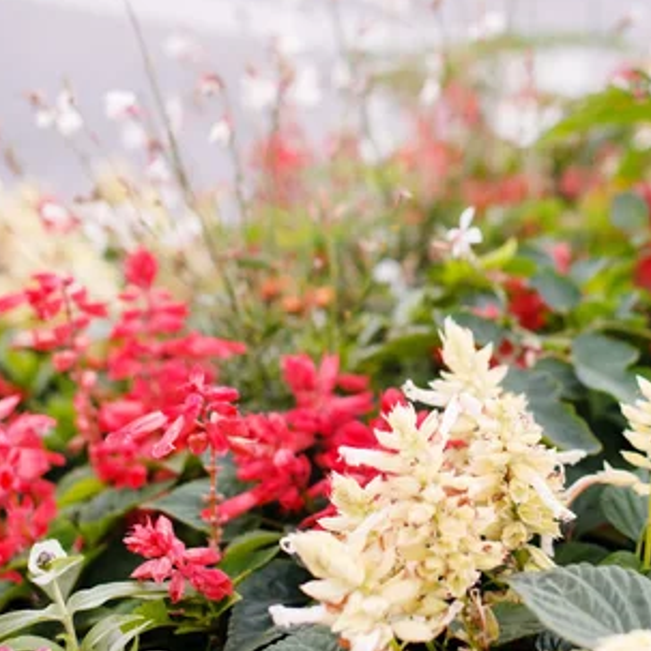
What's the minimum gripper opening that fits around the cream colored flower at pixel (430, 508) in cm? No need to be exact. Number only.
7
